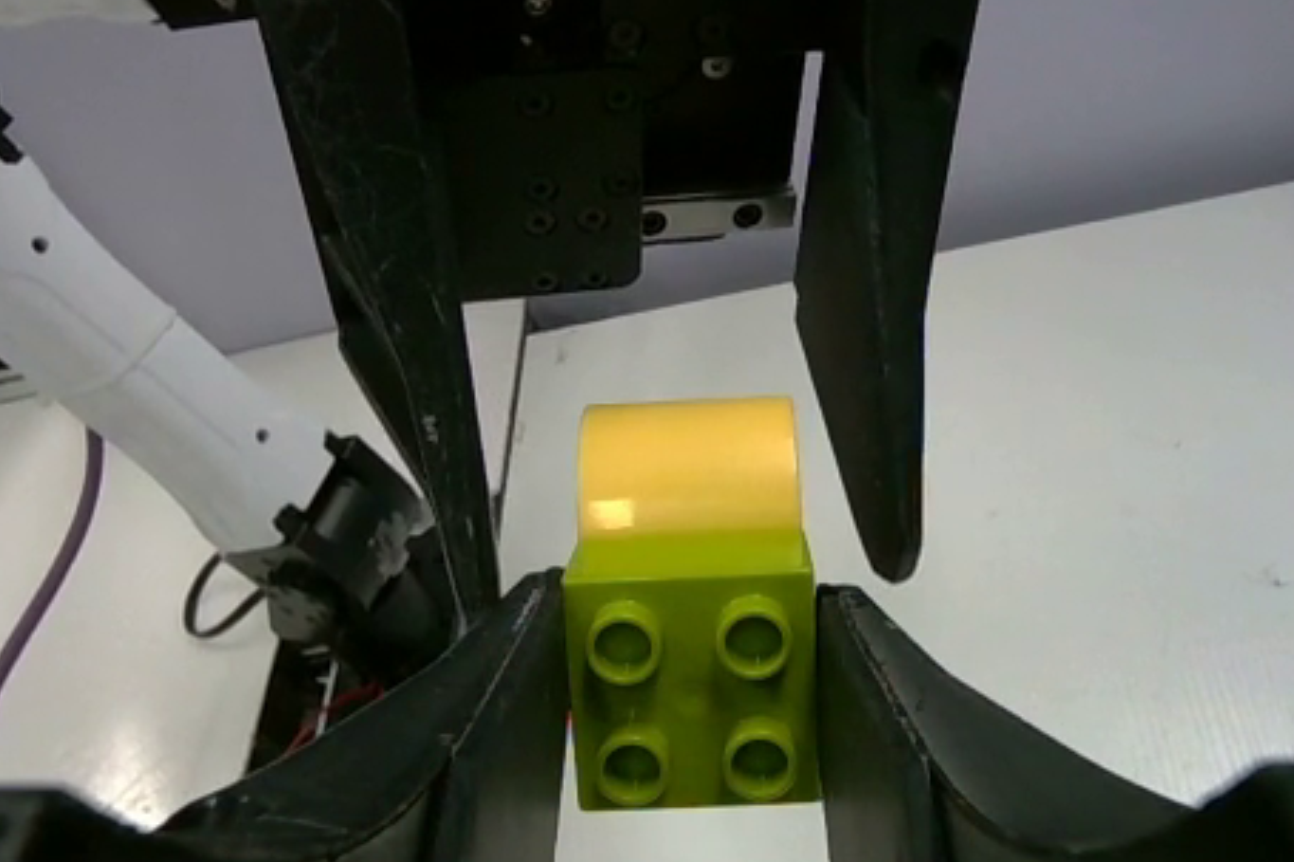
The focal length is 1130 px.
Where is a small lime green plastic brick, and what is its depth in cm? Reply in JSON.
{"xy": [692, 627], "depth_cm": 14.0}
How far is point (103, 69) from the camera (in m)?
0.701
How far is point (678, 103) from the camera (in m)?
0.200
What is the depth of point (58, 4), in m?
0.286
